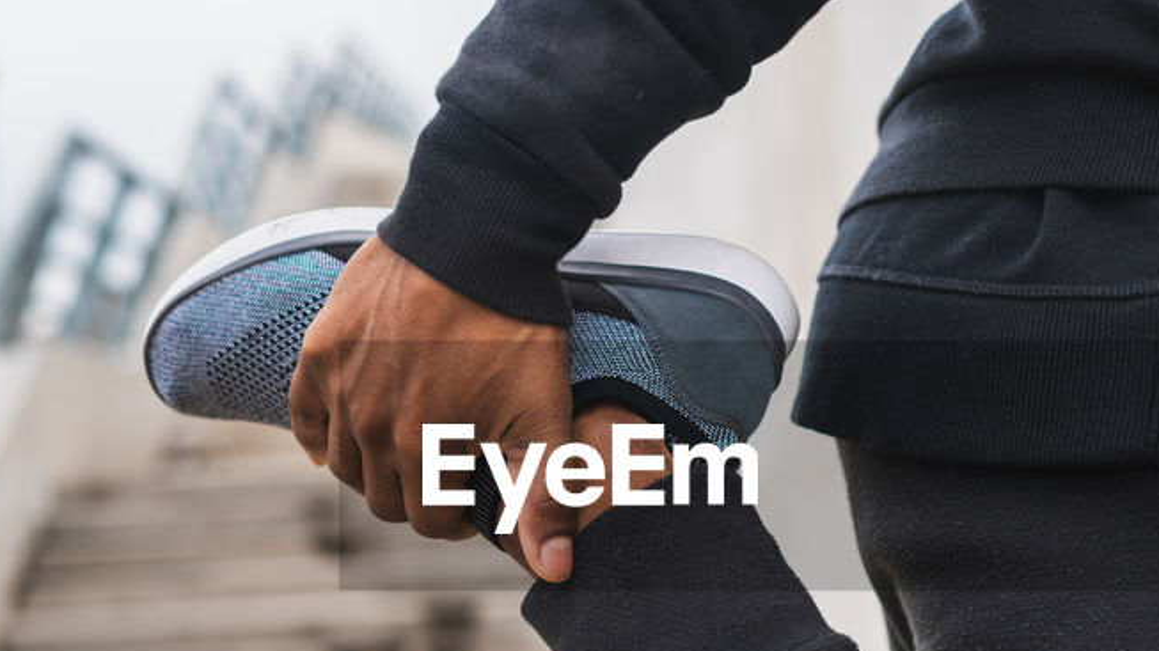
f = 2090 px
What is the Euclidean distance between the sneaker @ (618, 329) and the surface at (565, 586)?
~4.5 inches.
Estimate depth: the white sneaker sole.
~36.5 inches.
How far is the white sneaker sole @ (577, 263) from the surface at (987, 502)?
~8.2 inches.
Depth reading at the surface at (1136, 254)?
~33.2 inches.
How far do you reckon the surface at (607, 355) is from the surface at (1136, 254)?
~8.7 inches.
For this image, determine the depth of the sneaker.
~35.6 inches.
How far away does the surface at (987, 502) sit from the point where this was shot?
~34.7 inches.
